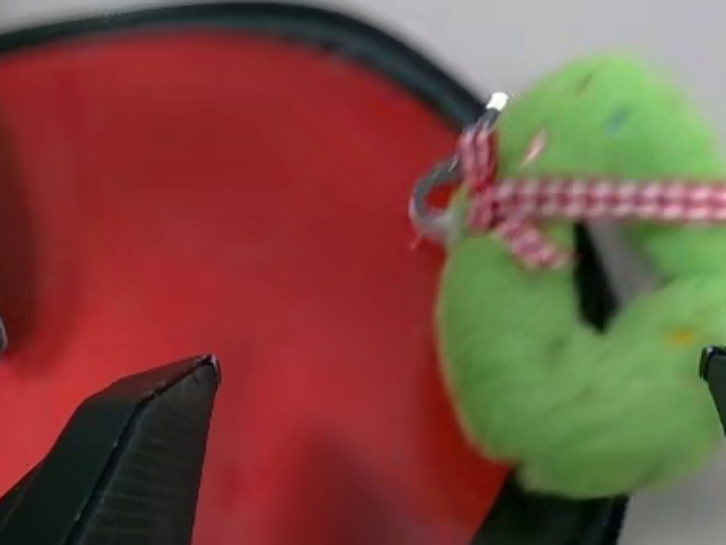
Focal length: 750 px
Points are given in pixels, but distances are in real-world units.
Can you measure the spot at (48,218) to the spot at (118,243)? Just about 17mm.
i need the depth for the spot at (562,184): Its depth is about 130mm.
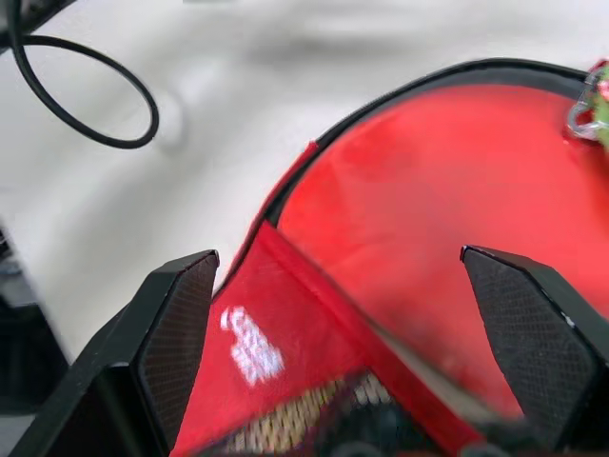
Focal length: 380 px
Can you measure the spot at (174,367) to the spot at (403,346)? Just about 112mm.
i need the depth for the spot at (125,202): Its depth is about 260mm.
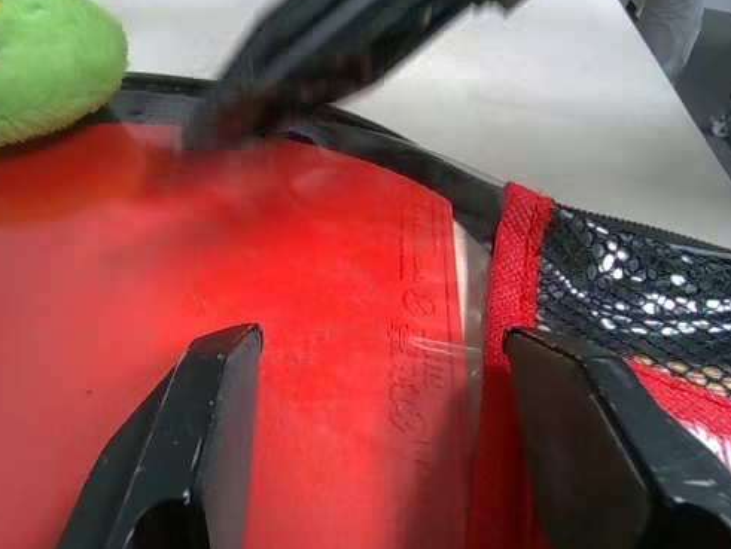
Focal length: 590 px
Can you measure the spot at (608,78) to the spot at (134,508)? Just about 255mm.
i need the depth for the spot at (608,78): Its depth is about 254mm.
